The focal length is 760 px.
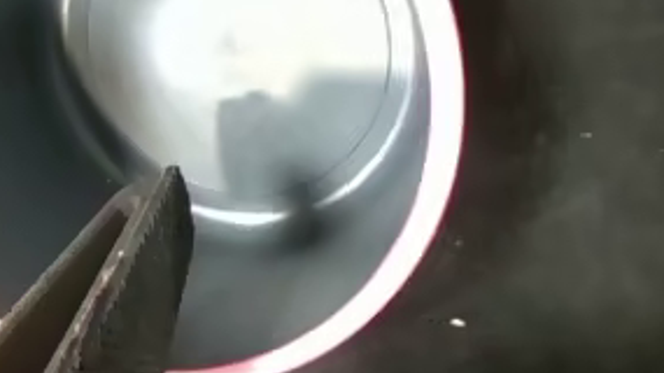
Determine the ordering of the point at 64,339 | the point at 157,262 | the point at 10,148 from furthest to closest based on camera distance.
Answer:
the point at 10,148, the point at 157,262, the point at 64,339

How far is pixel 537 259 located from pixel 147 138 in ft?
0.269

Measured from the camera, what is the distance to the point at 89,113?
15.0 centimetres

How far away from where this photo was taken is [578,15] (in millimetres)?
140

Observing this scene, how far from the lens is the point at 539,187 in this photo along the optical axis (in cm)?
14.9

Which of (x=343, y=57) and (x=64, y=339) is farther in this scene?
(x=343, y=57)

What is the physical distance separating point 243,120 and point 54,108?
35mm

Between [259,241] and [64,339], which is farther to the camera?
[259,241]

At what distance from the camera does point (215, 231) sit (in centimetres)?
15.2

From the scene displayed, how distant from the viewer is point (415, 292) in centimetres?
16.0

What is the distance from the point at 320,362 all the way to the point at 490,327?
38mm

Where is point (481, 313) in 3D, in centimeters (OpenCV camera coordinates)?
(3.2, 2.7, 15.8)

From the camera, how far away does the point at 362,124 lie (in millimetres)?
143

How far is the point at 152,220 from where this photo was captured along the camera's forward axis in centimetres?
10.8

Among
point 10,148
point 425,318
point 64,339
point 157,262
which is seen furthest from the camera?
point 425,318

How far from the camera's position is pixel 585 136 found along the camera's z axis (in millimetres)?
146

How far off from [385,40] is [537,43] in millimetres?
30

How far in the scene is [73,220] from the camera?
0.470 feet

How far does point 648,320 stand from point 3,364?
0.403 feet

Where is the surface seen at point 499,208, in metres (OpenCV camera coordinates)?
(0.035, 0.005, 0.151)

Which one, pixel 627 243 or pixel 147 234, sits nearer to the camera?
pixel 147 234

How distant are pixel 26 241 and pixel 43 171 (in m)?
0.016

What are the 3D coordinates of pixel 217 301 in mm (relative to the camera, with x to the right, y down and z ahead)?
(-20, 21, 138)
